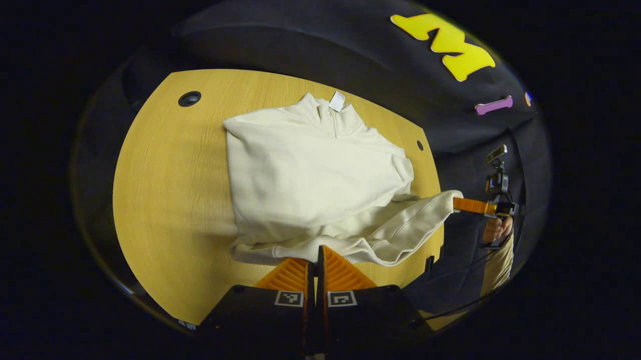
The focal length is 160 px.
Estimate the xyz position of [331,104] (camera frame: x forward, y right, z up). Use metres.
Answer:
(0.399, 0.034, 0.253)

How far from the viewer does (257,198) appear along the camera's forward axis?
241mm

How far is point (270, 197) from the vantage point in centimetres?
24.7

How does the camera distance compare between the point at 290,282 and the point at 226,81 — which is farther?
the point at 226,81

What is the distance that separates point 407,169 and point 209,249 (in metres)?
0.522

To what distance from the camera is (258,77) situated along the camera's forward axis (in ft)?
1.049

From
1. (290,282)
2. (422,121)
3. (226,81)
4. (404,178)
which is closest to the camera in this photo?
(290,282)

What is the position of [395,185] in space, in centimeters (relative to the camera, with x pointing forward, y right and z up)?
(39.0, 20.3, -0.3)

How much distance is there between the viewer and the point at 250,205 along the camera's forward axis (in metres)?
0.236

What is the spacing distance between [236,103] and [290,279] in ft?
1.227

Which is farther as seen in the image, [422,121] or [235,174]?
[422,121]

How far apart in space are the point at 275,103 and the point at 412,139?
1.865ft

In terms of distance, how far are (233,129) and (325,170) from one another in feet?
0.648

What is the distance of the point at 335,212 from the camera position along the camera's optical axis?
29.5 cm

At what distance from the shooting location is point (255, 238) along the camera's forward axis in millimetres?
225

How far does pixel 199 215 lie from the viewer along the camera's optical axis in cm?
20.1

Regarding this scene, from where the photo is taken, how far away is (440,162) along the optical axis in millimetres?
774

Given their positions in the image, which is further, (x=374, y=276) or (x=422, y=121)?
(x=422, y=121)

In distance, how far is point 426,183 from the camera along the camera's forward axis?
550 mm

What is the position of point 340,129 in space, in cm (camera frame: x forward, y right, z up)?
(38.0, 5.4, 15.6)

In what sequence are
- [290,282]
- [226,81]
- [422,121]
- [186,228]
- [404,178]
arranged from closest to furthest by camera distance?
1. [290,282]
2. [186,228]
3. [226,81]
4. [404,178]
5. [422,121]

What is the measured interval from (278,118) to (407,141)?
1.664 feet

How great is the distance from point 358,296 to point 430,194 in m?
0.651
